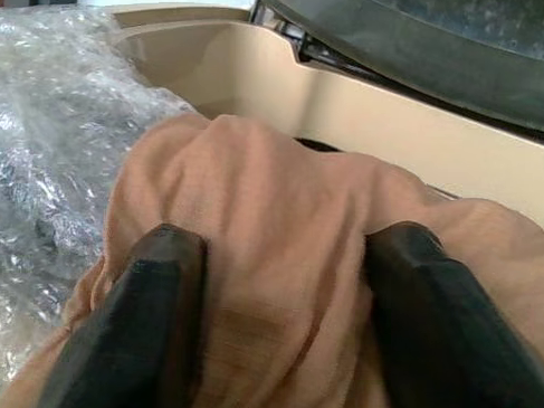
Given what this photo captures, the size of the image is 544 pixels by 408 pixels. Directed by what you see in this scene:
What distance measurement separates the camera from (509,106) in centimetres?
38.0

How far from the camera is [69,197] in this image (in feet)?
0.367

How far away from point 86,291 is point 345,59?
1.251 ft

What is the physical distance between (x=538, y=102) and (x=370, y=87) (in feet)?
0.439

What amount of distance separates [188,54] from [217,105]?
0.071m

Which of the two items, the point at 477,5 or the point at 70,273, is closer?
the point at 70,273

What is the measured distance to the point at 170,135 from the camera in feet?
0.378

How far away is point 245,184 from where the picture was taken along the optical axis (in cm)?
10.5

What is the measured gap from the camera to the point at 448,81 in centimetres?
39.1

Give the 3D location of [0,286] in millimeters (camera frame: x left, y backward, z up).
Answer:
(62, -100, -19)

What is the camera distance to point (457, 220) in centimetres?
11.8

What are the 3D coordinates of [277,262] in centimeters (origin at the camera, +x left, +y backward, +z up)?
(-0.1, -9.2, -1.2)

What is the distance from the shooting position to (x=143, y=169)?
0.347 ft

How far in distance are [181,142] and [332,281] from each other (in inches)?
2.07

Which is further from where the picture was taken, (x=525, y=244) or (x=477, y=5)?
(x=477, y=5)

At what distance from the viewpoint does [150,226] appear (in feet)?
0.321

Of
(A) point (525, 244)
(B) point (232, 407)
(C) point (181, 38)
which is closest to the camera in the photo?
(B) point (232, 407)

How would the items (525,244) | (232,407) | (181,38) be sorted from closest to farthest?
1. (232,407)
2. (525,244)
3. (181,38)

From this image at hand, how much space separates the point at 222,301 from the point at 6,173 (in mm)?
68

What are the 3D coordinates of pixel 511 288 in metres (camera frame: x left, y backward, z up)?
(-0.052, -0.100, -0.018)

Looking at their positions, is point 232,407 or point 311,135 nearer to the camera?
point 232,407

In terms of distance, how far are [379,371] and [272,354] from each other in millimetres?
21

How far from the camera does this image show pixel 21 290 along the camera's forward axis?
10.0 cm
